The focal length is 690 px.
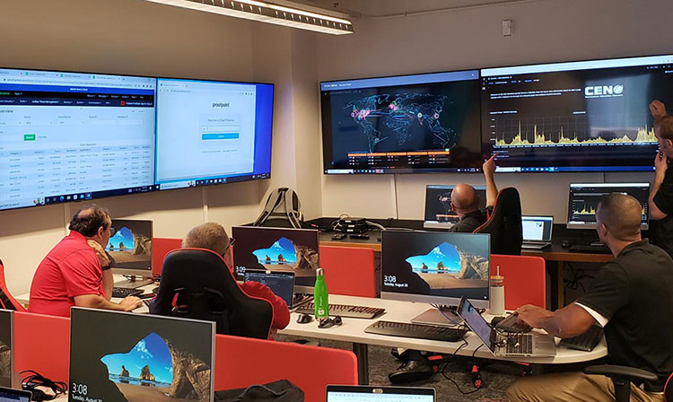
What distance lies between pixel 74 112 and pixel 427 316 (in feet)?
9.53

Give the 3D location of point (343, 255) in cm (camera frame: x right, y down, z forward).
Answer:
(4, 34, 440)

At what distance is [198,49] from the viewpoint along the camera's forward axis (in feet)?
20.6

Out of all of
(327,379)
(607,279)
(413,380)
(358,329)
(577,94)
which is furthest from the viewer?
(577,94)

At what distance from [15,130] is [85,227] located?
1070mm

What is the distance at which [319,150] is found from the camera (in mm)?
7145

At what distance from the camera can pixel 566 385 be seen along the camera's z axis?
10.3ft

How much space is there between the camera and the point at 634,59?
5484 millimetres

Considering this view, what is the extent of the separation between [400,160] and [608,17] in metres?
2.17

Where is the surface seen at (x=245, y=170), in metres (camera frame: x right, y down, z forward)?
(-0.86, -0.28, 6.54)

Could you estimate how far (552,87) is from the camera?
5824mm

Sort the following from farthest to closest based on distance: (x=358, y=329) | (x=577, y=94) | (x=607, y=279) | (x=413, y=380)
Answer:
1. (x=577, y=94)
2. (x=413, y=380)
3. (x=358, y=329)
4. (x=607, y=279)

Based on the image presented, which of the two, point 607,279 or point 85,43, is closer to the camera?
point 607,279

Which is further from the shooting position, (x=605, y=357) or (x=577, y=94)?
(x=577, y=94)

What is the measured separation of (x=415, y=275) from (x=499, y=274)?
51cm

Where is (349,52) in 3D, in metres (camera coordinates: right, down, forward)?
(0.13, -1.48, 6.89)

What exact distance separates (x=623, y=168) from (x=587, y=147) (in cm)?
33

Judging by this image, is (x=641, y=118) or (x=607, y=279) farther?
(x=641, y=118)

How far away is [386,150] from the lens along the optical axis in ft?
21.9

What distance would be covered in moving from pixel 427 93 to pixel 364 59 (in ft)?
2.65

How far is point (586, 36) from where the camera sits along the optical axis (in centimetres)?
578

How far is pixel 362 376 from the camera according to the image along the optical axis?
383cm

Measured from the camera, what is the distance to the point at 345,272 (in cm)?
441
